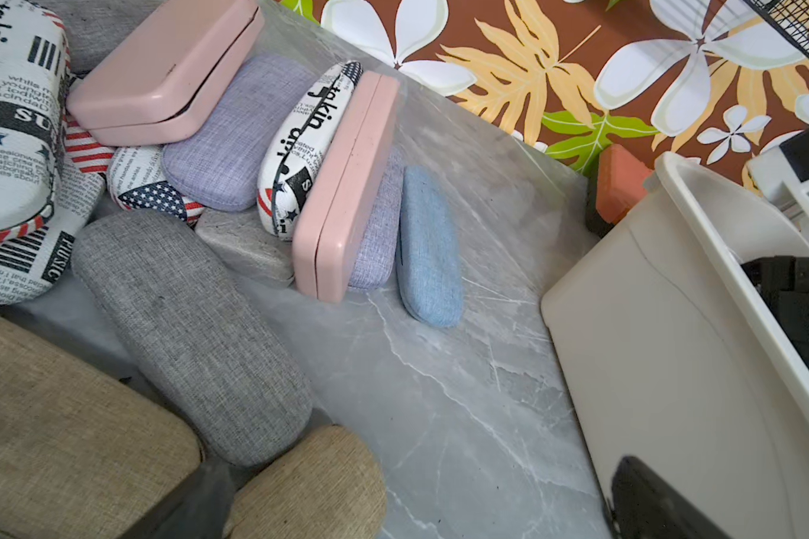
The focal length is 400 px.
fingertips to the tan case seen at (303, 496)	left 0.06 meters, down 0.10 meters, forward 0.06 meters
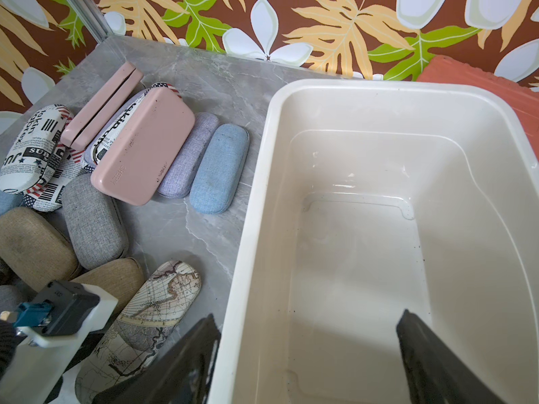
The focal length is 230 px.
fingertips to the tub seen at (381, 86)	right 0.07 meters, up 0.08 meters, forward 0.18 meters
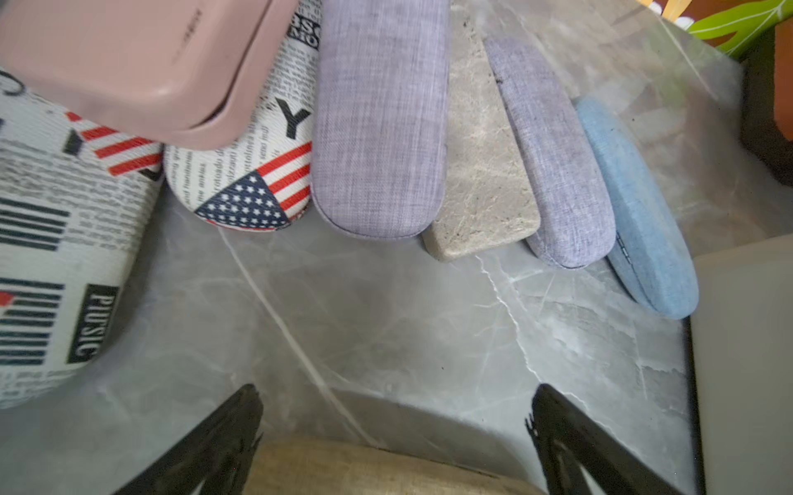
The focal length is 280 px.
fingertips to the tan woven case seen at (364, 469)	left 0.01 meters, down 0.04 meters, back 0.00 meters
